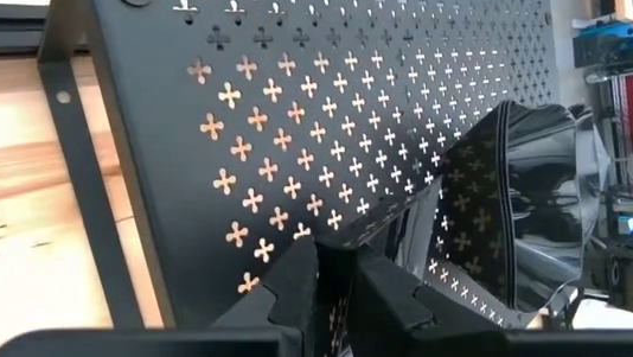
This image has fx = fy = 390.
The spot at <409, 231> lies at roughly 5.7 in from the camera.
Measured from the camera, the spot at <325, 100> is 5.2 in away.
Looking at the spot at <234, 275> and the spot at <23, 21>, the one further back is the spot at <23, 21>.
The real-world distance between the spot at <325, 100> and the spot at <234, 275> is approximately 2.6 in.
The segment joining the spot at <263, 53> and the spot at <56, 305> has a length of 6.8 in.
